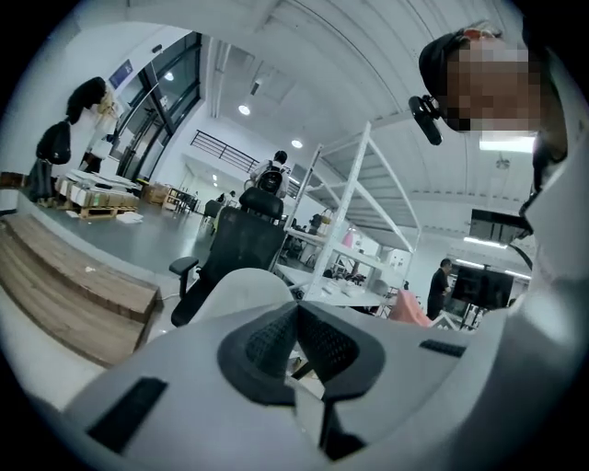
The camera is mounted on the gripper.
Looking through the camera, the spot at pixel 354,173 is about 31.3 inches away.
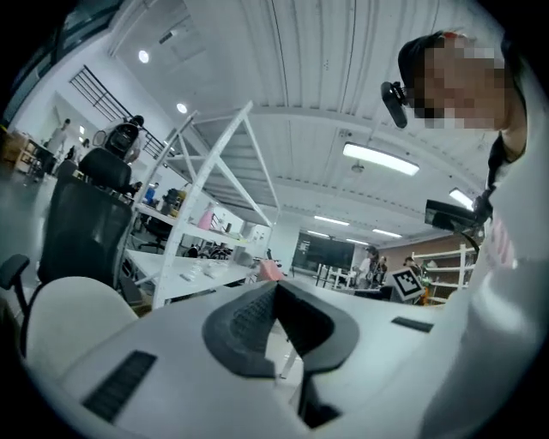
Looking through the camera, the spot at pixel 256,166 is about 53.8 inches away.
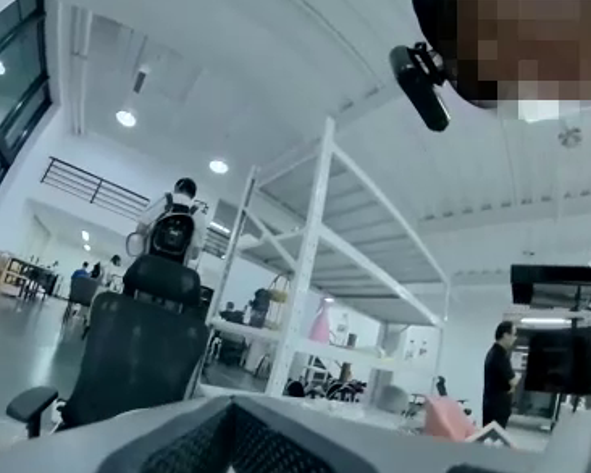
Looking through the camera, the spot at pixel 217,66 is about 63.0 inches away.
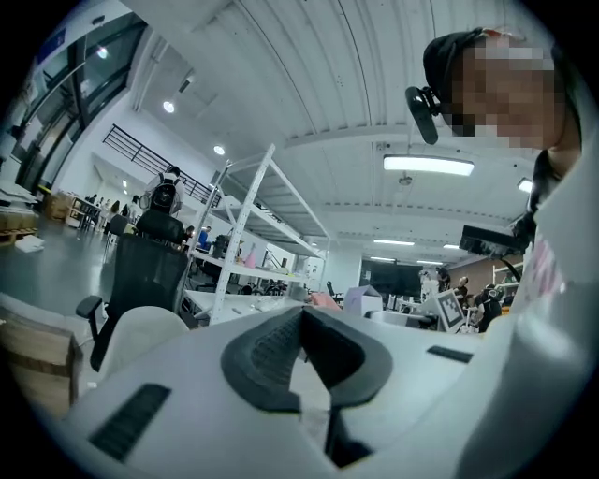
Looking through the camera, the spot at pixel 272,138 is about 68.2 inches away.
